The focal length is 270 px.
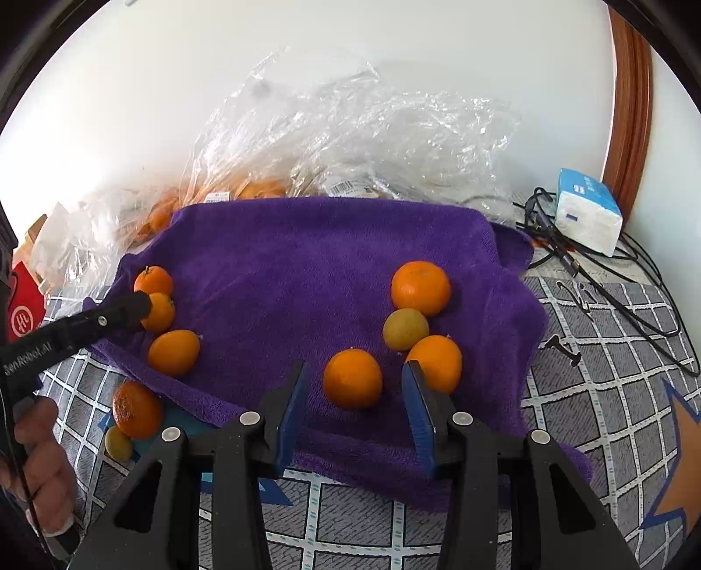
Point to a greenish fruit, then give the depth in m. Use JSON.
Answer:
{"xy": [405, 329], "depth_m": 0.151}

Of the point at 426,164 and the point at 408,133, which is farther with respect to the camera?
the point at 426,164

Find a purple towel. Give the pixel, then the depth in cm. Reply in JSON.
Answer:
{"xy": [316, 262], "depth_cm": 22.7}

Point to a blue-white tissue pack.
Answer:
[587,213]

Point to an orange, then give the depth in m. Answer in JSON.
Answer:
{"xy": [352, 378], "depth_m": 0.127}

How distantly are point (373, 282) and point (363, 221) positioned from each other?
0.07 metres

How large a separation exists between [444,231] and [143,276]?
10.73 inches

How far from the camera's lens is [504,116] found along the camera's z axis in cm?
22.6

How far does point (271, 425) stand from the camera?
0.07 metres

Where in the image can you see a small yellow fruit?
(118, 443)

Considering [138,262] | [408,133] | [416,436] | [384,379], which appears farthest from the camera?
[408,133]

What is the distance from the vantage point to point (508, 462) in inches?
2.41

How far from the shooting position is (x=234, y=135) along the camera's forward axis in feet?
0.96

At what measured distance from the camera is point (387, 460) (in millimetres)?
91

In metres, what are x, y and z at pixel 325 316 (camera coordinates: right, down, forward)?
(-0.021, 0.012, 0.185)

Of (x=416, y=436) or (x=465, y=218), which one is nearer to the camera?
(x=416, y=436)

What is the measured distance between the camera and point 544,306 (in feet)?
0.56

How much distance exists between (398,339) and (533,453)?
102 mm

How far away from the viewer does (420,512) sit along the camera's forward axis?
99mm

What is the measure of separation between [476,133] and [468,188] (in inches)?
2.85

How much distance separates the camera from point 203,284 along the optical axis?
0.22m

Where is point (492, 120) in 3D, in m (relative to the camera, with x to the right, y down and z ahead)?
(0.156, -0.203, 0.229)
